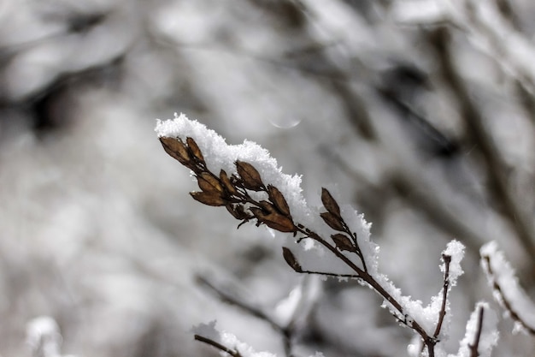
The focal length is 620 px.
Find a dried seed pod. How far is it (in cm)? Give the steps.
Pixel: (273, 220)
Edge pixels: (249, 209), (296, 229)
Span in the image = √((296 - 249)² + (229 - 209)²) = 51 px
Actual span ≈ 1.5 cm
Depth = focal length · actual span / span in the image = 620 · 1.5 / 51 = 18.2 cm
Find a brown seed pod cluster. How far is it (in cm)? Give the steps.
Pixel: (233, 188)
Edge pixels: (160, 140), (296, 229)
Span in the image = √((296 - 160)² + (229 - 140)²) = 163 px
Actual span ≈ 4.9 cm
Depth = focal length · actual span / span in the image = 620 · 4.9 / 163 = 18.6 cm
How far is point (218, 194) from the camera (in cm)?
18.4
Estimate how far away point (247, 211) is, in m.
0.19
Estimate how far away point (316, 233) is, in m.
0.19
